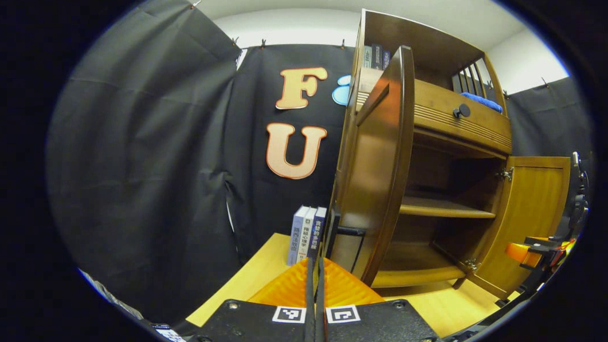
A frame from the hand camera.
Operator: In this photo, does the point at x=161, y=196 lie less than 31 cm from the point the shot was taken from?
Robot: no
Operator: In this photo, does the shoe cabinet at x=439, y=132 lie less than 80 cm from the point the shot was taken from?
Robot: yes
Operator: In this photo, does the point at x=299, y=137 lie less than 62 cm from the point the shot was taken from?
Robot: no
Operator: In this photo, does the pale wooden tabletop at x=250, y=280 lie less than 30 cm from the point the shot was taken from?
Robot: no
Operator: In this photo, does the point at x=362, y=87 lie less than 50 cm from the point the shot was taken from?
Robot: yes
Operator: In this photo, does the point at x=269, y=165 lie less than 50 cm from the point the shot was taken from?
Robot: no
